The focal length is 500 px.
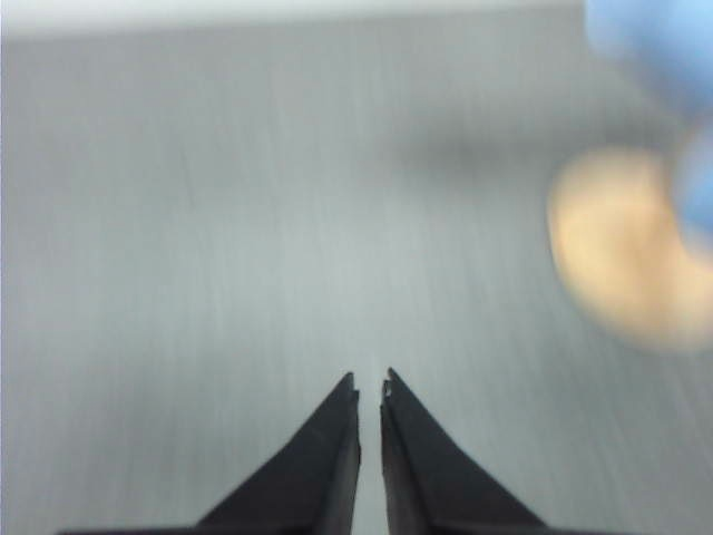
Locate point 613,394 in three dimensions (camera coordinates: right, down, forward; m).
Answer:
(0.182, 0.096, 0.382)

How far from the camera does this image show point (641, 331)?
1.347 feet

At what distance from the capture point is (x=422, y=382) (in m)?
0.38

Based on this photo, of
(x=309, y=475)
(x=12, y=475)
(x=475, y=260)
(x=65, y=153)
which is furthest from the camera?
(x=65, y=153)

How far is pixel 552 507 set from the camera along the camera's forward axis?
1.108ft

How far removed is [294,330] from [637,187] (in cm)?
34.1

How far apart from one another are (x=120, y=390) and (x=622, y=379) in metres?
0.37

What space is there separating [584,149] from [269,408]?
1.296 ft

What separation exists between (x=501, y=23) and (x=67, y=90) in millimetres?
499

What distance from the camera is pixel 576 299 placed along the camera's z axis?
0.42 m

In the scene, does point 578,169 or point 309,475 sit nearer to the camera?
point 309,475

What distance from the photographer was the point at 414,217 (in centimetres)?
46.4

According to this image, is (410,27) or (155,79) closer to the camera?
(155,79)

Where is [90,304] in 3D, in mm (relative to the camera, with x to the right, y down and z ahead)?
(-222, 30, 404)

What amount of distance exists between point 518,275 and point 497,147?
15.2 cm

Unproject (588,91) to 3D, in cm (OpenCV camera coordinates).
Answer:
(24.1, -19.3, 56.3)

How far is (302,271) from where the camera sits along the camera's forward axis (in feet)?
1.41

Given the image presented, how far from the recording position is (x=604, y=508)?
339 mm

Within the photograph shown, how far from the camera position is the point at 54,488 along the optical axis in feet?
1.09

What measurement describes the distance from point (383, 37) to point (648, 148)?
31.8 cm

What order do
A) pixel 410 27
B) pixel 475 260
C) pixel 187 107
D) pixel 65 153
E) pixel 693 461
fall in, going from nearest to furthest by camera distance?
1. pixel 693 461
2. pixel 475 260
3. pixel 65 153
4. pixel 187 107
5. pixel 410 27

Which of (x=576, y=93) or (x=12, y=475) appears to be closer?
(x=12, y=475)

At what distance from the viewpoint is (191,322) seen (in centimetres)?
39.9
